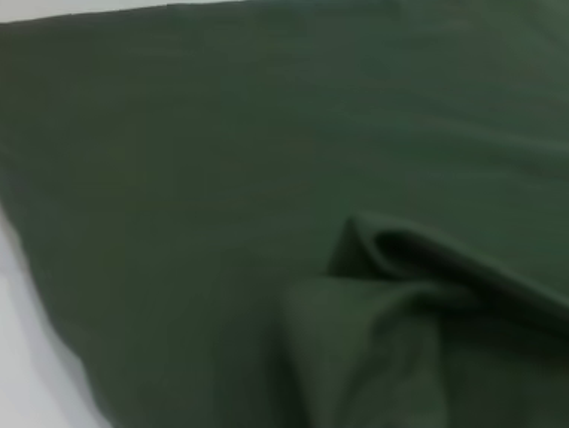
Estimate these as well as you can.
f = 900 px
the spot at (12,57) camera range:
17 inches
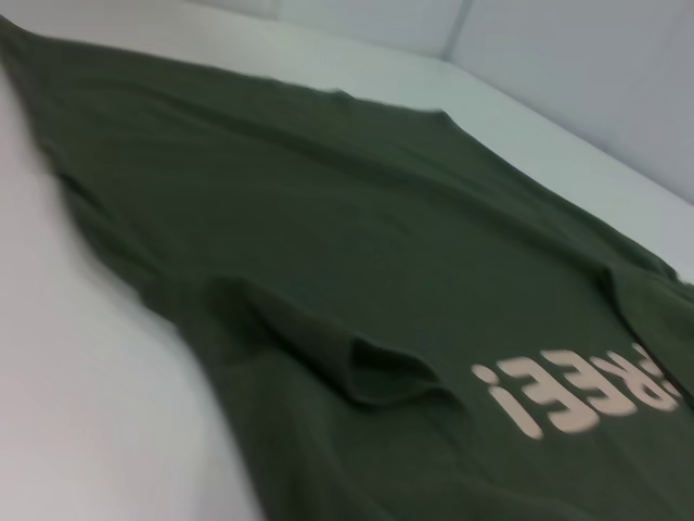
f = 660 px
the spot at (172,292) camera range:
12 inches
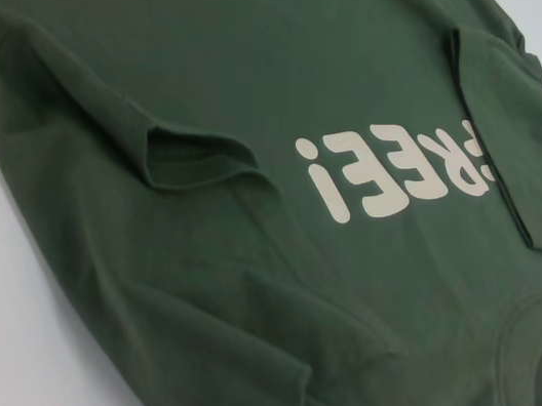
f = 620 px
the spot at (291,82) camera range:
14 inches
